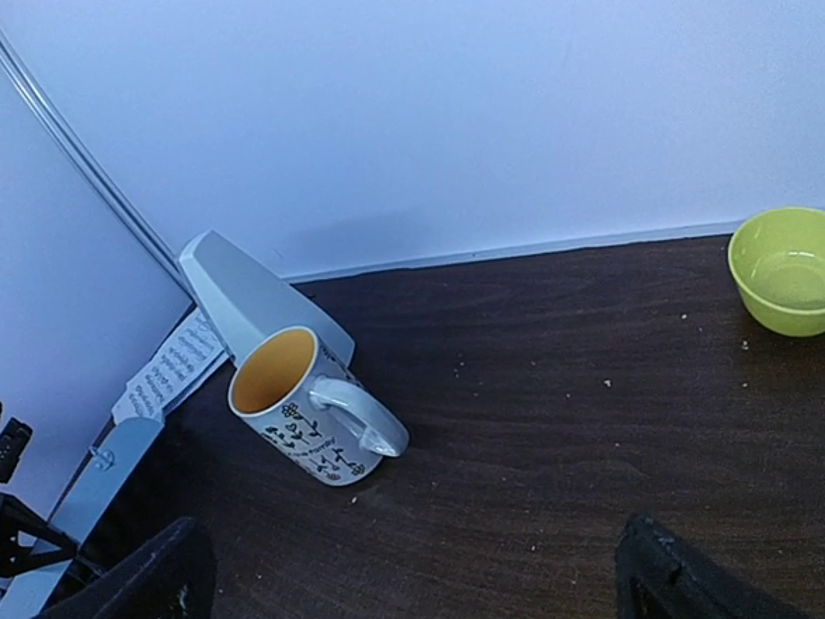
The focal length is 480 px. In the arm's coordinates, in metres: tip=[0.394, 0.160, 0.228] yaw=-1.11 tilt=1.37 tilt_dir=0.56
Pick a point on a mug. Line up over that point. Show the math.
Mug: pixel (293, 393)
Spot straight below the gripper: below the image
Gap right in the image: about -0.135 m
Gap up in the image: about 0.175 m
Image right, in the arm's axes = (cos(yaw), sin(yaw)) = (cos(-1.11), sin(-1.11)) = (0.445, -0.896)
Image up, in the arm's axes = (-sin(yaw), cos(yaw)) = (0.896, 0.445)
Move = gap right * image right + gap up * image up = -0.135 * (0.445, -0.896) + 0.175 * (0.896, 0.445) = (0.097, 0.199) m
New position = tip + move = (0.394, 0.160) + (0.097, 0.199) = (0.491, 0.359) m
Length of the move = sqrt(0.097^2 + 0.199^2) = 0.221 m
Lined up to begin with (within 0.02 m)? 0.221 >= 0.02, so no
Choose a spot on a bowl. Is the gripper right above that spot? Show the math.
Bowl: pixel (789, 250)
Spot straight below the gripper: below the image
Gap right in the image: about 0.251 m
Gap up in the image: about 0.218 m
Image right, in the arm's axes = (cos(yaw), sin(yaw)) = (cos(-1.11), sin(-1.11)) = (0.445, -0.896)
Image up, in the arm's axes = (-sin(yaw), cos(yaw)) = (0.896, 0.445)
Move = gap right * image right + gap up * image up = 0.251 * (0.445, -0.896) + 0.218 * (0.896, 0.445) = (0.307, -0.128) m
New position = tip + move = (0.394, 0.160) + (0.307, -0.128) = (0.701, 0.032) m
Length of the move = sqrt(0.307^2 + (-0.128)^2) = 0.333 m
Lined up (within 0.02 m)? 0.333 >= 0.02, so no
